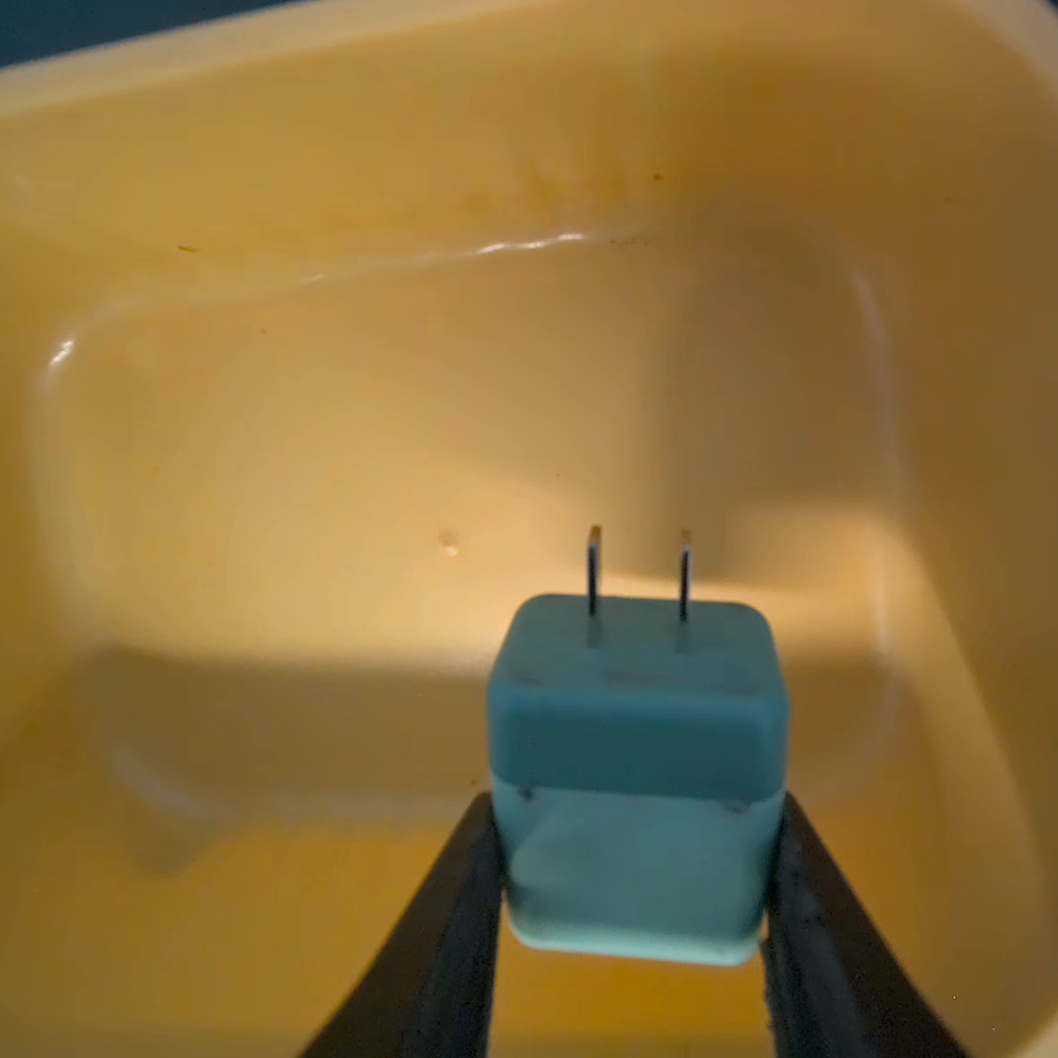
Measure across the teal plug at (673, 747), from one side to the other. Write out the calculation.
Physical size: about 3.8 cm
Edges: (488, 731), (785, 757)
Size in the image = sqrt((785 - 488)^2 + (757 - 731)^2) = 298 px
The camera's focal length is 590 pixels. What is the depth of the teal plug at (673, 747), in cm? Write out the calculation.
Distance = focal length * physical size / size in the image = 590 * 3.8 / 298 = 7.5 cm
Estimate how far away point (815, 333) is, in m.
0.135
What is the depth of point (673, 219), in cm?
13.4
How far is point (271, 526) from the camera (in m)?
0.156
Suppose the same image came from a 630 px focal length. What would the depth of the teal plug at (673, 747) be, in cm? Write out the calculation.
Distance = focal length * physical size / size in the image = 630 * 3.8 / 298 = 8.0 cm
